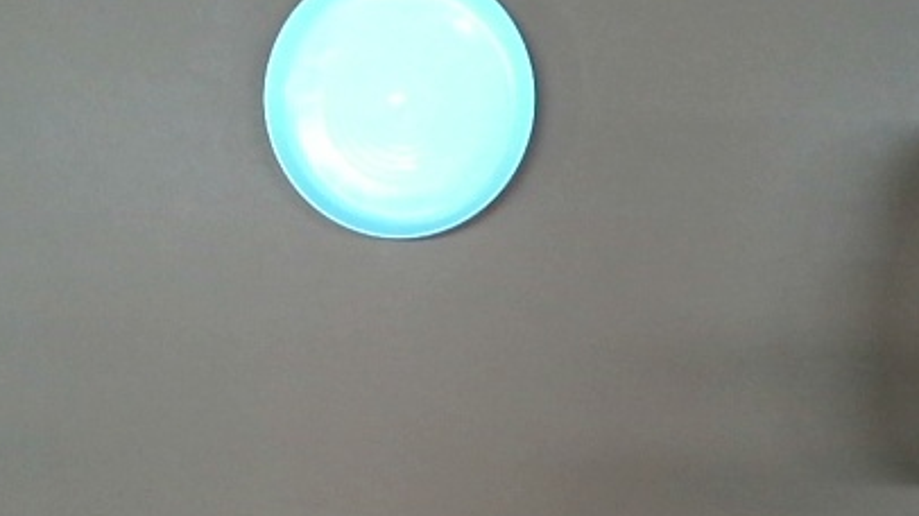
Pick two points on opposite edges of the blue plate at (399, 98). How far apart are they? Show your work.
True size ≈ 18.6 cm
Edge pixels: (263, 99), (535, 99)
Size in pixels = 535 - 263 = 272 px
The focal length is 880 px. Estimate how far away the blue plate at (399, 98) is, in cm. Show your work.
Depth = focal length × true size / size in pixels = 880 × 18.6 / 272 = 60.2 cm
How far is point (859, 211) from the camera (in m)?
0.61
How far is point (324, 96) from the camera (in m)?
0.61
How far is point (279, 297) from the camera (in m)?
0.64
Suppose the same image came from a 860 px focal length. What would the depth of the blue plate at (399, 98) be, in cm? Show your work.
Depth = focal length × true size / size in pixels = 860 × 18.6 / 272 = 58.8 cm
